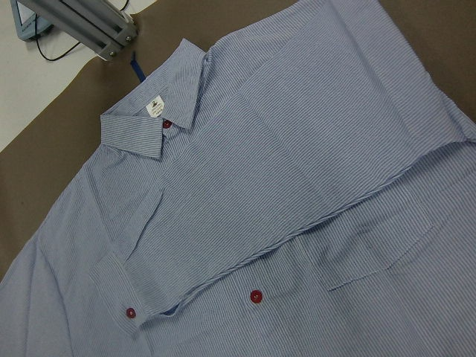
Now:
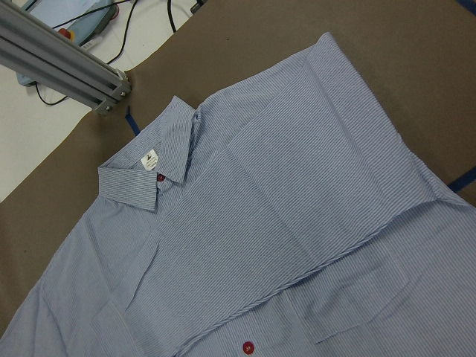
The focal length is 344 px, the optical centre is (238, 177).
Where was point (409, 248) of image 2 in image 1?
[433, 192]
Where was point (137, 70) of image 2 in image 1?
[144, 14]
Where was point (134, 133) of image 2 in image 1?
[140, 79]
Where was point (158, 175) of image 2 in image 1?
[164, 121]
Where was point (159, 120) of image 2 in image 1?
[167, 65]
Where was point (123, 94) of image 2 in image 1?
[128, 38]
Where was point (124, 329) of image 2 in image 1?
[125, 279]
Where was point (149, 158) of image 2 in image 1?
[154, 104]
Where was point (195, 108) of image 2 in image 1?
[206, 51]
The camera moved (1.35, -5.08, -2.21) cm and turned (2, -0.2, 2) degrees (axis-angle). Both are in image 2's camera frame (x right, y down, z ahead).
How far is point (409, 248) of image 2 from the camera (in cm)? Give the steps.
Match in image 1: (433, 192)
Lens distortion: small
Without the rotation = (433, 192) rotated by (-2, 0.2, -2) degrees = (436, 197)
Disparity in y = 197 − 248 = -51 px
Pixels from centre = 197 − 177 = 20 px
Depth = (focal length × move down − pixels from centre × move ahead) ÷ disparity = (344 × (-5.08) − 20 × (-2.21)) ÷ (-51) = (-1747.52 − (-44.2)) ÷ (-51) = -1703.32 ÷ (-51) = 33.4 cm
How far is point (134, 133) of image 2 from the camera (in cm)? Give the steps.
Match in image 1: (140, 79)
Lens distortion: small
Without the rotation = (140, 79) rotated by (-2, 0.2, -2) degrees = (139, 95)
Disparity in y = 95 − 133 = -38 px
Pixels from centre = 95 − 177 = -82 px
Depth = (focal length × move down − pixels from centre × move ahead) ÷ disparity = (344 × (-5.08) − (-82) × (-2.21)) ÷ (-38) = (-1747.52 − 181.22) ÷ (-38) = -1928.74 ÷ (-38) = 50.8 cm
